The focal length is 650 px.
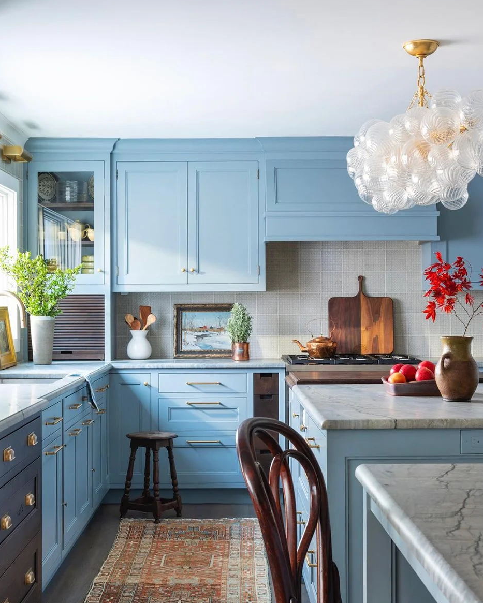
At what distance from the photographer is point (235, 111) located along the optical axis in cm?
391

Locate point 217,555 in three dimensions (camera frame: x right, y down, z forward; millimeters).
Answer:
(-122, 1275, 3256)

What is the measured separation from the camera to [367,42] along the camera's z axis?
294 centimetres

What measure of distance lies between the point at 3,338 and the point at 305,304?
214 centimetres

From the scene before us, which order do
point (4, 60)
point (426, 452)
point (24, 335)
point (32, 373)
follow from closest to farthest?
point (426, 452) < point (4, 60) < point (32, 373) < point (24, 335)

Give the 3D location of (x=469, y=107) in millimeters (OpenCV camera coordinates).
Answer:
(880, -748, 2542)

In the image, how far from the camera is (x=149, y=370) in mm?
4285

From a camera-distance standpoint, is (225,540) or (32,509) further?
(225,540)

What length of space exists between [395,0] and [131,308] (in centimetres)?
295

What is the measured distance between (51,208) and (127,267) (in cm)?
65

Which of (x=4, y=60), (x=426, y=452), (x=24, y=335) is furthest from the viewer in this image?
(x=24, y=335)

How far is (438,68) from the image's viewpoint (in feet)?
10.8

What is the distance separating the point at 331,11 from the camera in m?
2.63

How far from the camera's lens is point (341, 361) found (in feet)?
14.2

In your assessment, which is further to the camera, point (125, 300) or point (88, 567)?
point (125, 300)

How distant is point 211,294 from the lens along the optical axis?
4.84 metres

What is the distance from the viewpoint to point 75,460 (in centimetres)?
330

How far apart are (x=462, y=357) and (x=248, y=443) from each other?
1.53 metres

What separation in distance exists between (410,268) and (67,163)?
2.60m

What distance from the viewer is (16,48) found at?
2.96m

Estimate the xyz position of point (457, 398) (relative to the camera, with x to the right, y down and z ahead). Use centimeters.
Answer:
(81, 37, 246)

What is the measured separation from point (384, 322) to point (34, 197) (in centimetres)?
265

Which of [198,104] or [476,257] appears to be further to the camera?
[476,257]
